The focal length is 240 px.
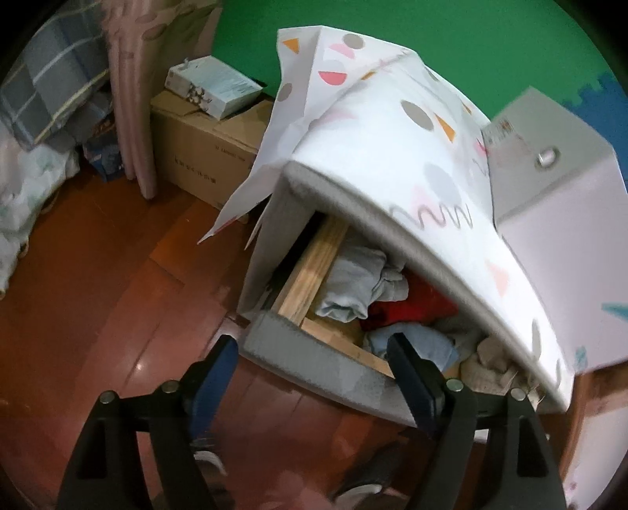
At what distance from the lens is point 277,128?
269 mm

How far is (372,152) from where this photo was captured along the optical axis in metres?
0.108

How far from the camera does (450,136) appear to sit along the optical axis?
154 millimetres

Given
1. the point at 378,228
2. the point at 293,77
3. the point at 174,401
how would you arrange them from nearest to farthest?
the point at 174,401
the point at 378,228
the point at 293,77

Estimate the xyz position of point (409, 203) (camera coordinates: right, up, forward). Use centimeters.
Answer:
(4.8, 3.2, 10.6)

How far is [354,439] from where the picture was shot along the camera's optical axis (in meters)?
0.483

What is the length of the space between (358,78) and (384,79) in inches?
4.43

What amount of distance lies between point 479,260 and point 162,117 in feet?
1.673

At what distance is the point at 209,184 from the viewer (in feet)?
1.500

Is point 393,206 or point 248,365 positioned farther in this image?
point 248,365

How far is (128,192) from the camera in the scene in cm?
47.1

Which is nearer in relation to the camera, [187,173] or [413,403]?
[413,403]

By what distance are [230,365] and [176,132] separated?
446mm

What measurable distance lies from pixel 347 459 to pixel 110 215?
0.855 m

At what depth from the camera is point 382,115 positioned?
0.124m

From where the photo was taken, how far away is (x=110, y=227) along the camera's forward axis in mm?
435

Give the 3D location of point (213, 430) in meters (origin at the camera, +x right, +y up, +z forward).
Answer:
(-0.205, -0.343, 0.397)
